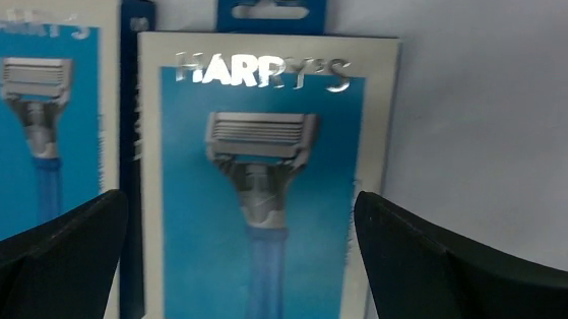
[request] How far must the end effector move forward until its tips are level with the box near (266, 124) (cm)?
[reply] approximately 3.6 centimeters
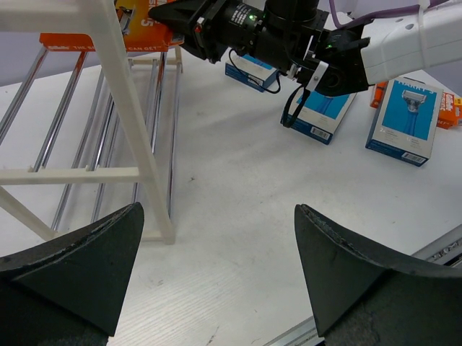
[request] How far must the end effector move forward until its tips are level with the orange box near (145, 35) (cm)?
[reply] approximately 30.5 centimeters
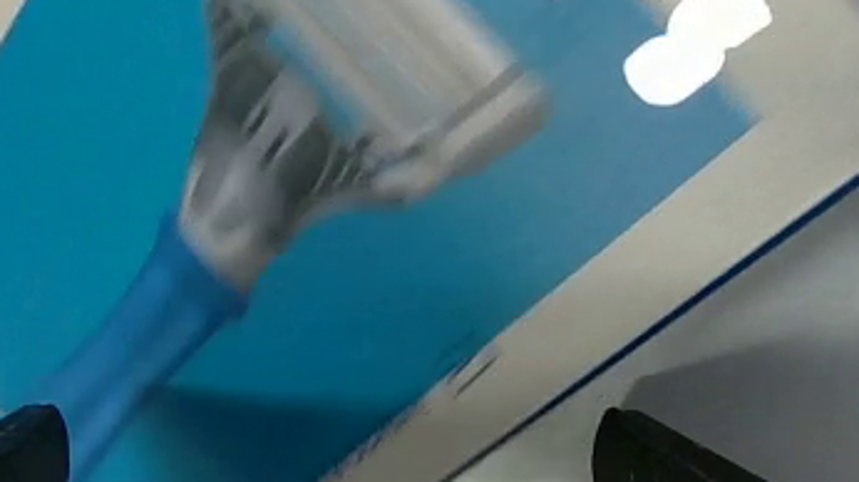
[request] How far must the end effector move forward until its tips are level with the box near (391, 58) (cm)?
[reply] approximately 2.0 centimeters
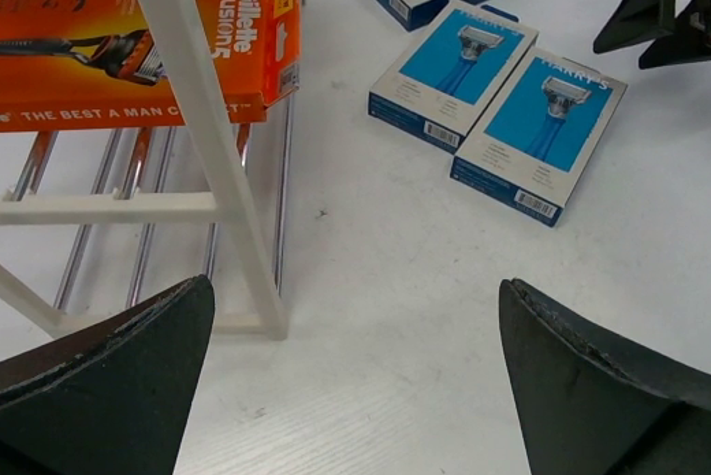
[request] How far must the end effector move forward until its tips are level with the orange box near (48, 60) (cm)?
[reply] approximately 18.3 centimeters
